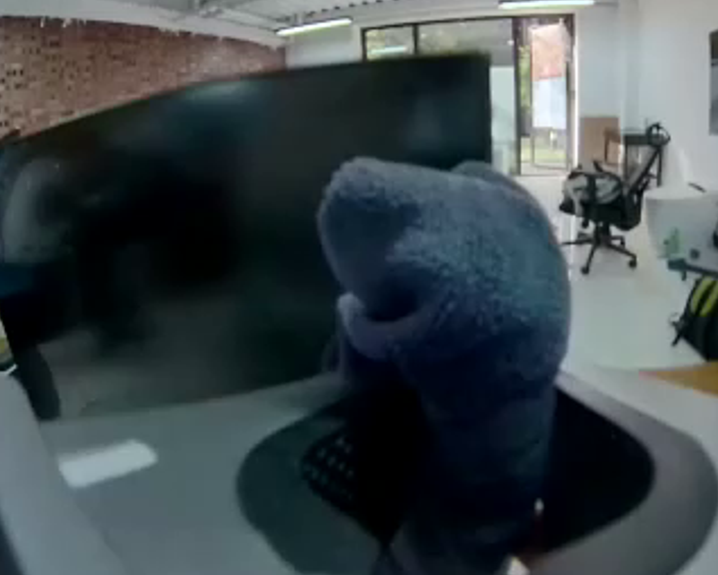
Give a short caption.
A fuzzy blue cloth item blocks part of the view of a dark monitor on a desk.
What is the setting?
It is a bright office-like room with a brick wall, white walls and a pale floor.
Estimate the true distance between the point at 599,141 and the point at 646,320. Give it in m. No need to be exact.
3.4
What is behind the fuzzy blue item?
A large dark screen
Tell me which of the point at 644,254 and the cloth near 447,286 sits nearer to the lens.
cloth near 447,286
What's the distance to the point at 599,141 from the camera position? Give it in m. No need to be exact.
3.4
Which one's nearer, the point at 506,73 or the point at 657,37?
point at 657,37
